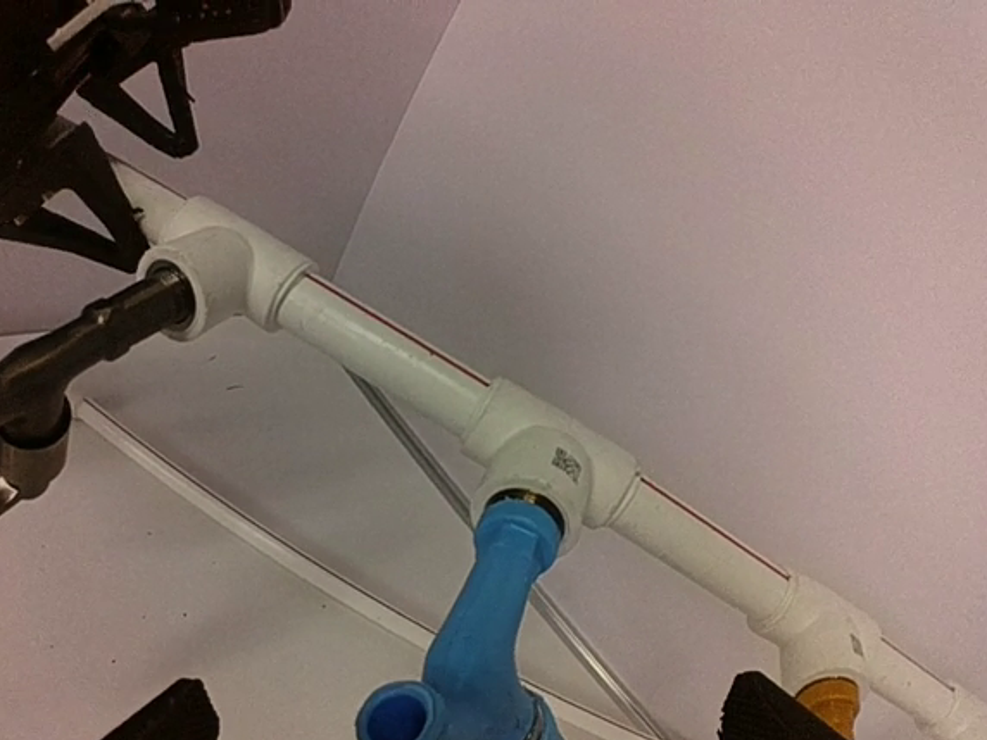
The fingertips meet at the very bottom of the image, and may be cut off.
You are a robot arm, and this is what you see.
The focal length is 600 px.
**How far must the end effector travel sideways and vertically to aim directly at the blue faucet located at (466, 723) (mm)?**
3 mm to the left, 34 mm down

**Along the approach axis, how far is the blue faucet located at (466, 723) ahead of the jaws (mm)?**
21 mm

